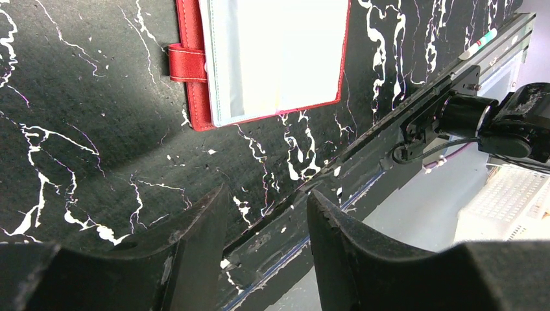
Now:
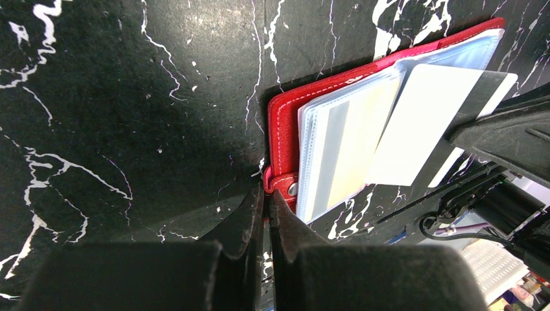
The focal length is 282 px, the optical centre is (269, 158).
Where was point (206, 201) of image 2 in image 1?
[155, 151]
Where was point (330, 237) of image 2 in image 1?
[293, 177]
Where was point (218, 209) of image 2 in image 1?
[169, 157]
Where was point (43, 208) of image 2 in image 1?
[42, 167]
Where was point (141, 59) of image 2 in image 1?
[66, 55]
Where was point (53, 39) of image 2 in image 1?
[14, 55]
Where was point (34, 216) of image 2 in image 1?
[39, 174]
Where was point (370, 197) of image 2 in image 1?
[310, 132]
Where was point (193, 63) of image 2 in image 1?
[99, 51]
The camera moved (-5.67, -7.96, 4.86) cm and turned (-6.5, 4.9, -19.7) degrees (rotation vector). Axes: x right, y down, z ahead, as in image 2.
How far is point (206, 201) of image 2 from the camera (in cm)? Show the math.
In image 1: (155, 151)
Lens distortion: small
With the camera's turn undone = (155, 151) rotated by (6.5, -4.9, 19.7) degrees = (139, 74)
Shift in y = 74 - 201 = -127 px
Pixels from centre = 74 - 158 = -84 px
Depth = (focal length * move down - pixels from centre * move ahead) / shift = (282 * (-7.96) - (-84) * 4.86) / (-127) = (-2244.72 - (-408.24)) / (-127) = -1836.48 / (-127) = 14.5 cm
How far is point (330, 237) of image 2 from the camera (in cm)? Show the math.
In image 1: (293, 177)
Lens distortion: small
With the camera's turn undone = (293, 177) rotated by (6.5, -4.9, 19.7) degrees = (267, 148)
Shift in y = 148 - 237 = -89 px
Pixels from centre = 148 - 158 = -10 px
Depth = (focal length * move down - pixels from centre * move ahead) / shift = (282 * (-7.96) - (-10) * 4.86) / (-89) = (-2244.72 - (-48.6)) / (-89) = -2196.12 / (-89) = 24.7 cm
